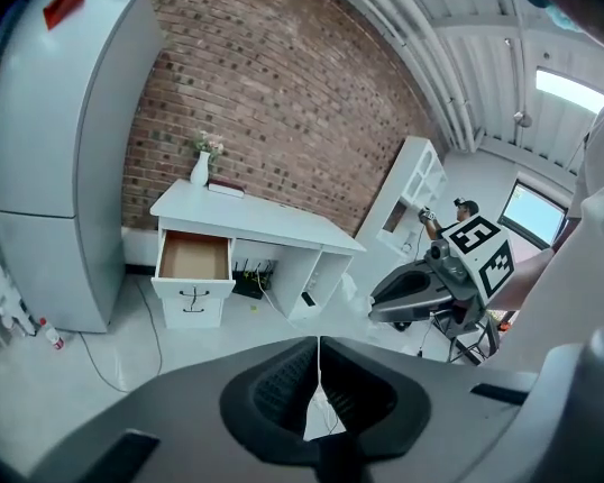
| how much farther pixel <435, 172> is than pixel <339, 266> | 32 cm |
| est. distance pixel <250, 188> to pixel <231, 187> | 20 cm |
| nearer item, pixel <467, 307> vs pixel <320, 261> | Pixel <467, 307> |
| farther of pixel <250, 188> and pixel <394, 333> | Pixel <394, 333> |
| distance from pixel <320, 261> to pixel <394, 333> | 130 cm |
| camera range to pixel <231, 187> | 110 cm |
| point-to-point distance pixel <339, 266>–pixel <435, 172> | 175 cm |
